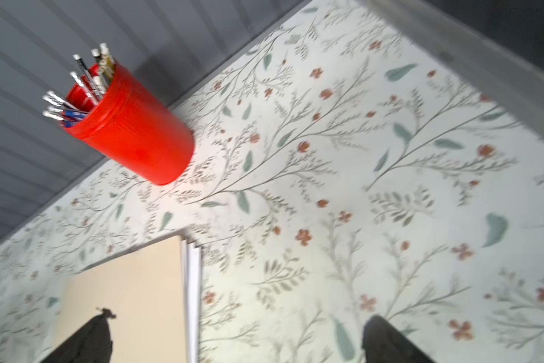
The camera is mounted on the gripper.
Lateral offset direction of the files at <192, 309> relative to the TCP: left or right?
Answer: Should be left.
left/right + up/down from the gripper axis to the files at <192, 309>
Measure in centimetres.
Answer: You'd move 5.1 centimetres left and 17.3 centimetres down.
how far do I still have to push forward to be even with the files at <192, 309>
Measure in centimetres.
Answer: I'd say 14.8 centimetres.
